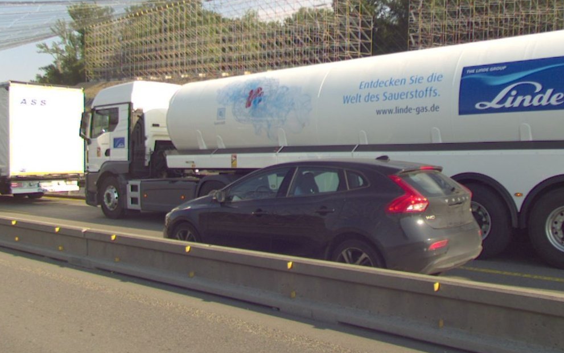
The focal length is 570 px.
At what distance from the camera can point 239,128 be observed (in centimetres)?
1128

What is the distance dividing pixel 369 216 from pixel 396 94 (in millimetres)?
3891

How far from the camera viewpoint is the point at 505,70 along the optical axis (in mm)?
7882

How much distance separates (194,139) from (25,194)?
9002 millimetres

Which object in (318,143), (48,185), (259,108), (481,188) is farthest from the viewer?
(48,185)

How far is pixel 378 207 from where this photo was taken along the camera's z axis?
5.49 m

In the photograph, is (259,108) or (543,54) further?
(259,108)

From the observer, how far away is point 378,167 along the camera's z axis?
5790 mm

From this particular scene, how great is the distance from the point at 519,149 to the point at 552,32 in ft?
5.61

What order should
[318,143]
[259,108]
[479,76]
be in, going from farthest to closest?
[259,108], [318,143], [479,76]

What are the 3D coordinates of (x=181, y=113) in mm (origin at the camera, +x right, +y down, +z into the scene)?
(-2224, -1364, 12567)

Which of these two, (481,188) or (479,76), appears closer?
(481,188)

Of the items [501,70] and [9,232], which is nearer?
[501,70]

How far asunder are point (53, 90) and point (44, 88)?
0.27 meters

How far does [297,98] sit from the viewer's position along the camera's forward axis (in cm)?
1025

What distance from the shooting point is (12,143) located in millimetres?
18185

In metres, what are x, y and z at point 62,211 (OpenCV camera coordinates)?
(-6.47, 1.00, 16.78)

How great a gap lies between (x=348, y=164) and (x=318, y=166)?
358 millimetres

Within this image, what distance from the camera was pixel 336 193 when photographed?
252 inches

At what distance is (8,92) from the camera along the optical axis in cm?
1770

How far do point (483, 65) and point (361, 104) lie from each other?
6.64 feet

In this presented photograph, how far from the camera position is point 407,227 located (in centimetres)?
541

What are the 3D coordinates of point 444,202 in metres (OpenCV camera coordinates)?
(1.52, 0.23, 5.30)
